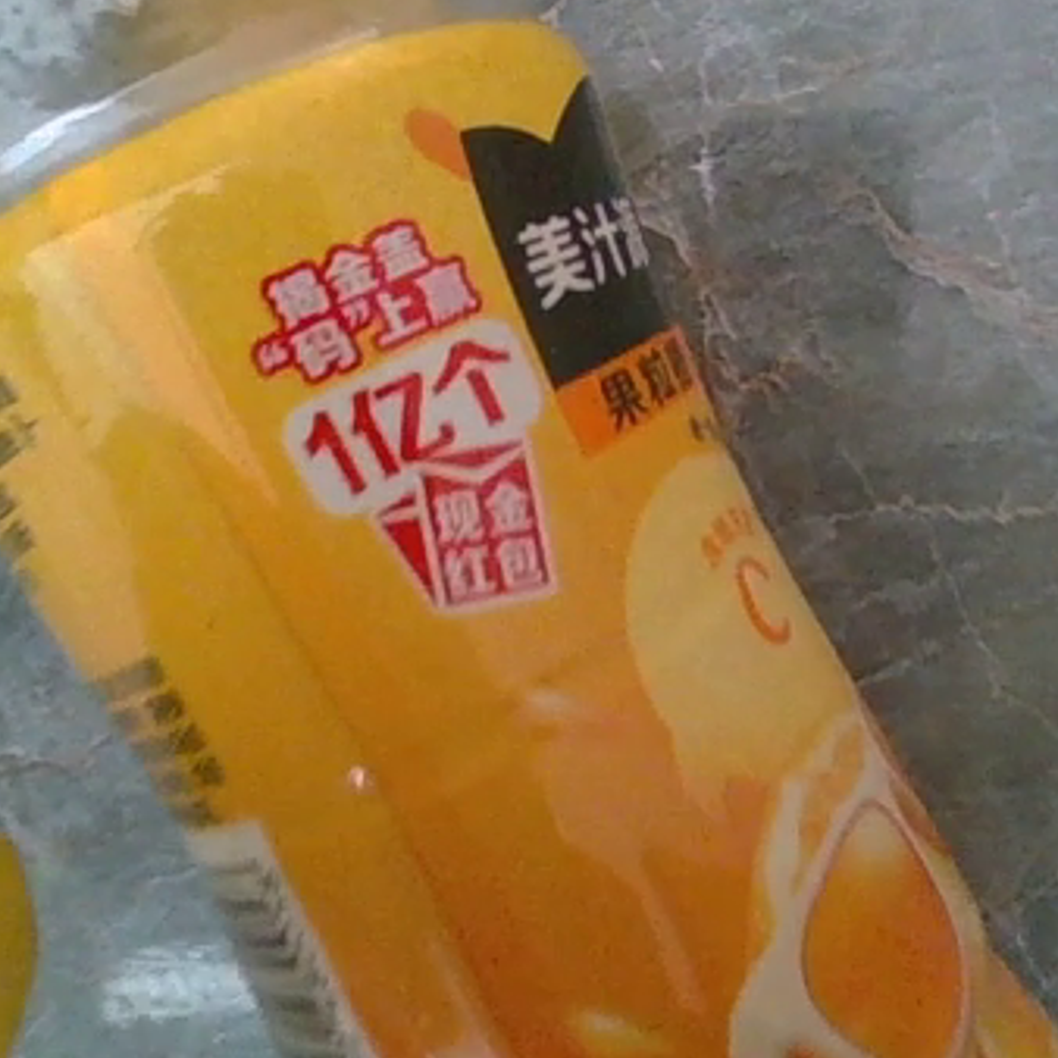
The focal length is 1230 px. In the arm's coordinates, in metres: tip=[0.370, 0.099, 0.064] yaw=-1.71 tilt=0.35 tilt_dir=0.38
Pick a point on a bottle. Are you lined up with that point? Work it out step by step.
Bottle: pixel (518, 730)
Spot straight below the gripper: (593, 894)
Error right in the image ≈ -0.003 m
Error up in the image ≈ 0.017 m
Image right, in the arm's axes = (cos(yaw), sin(yaw)) = (cos(-1.71), sin(-1.71)) = (-0.139, -0.990)
Image up, in the arm's axes = (-sin(yaw), cos(yaw)) = (0.990, -0.139)
Move = error right × image right + error up × image up = -0.003 × (-0.139, -0.990) + 0.017 × (0.990, -0.139) = (0.017, 0.001) m
Target = tip + move = (0.370, 0.099) + (0.017, 0.001) = (0.387, 0.100) m
Length of the move = √(0.017² + 0.001²) = 0.017 m
Lined up (within 0.02 m)? 0.017 < 0.02, so yes
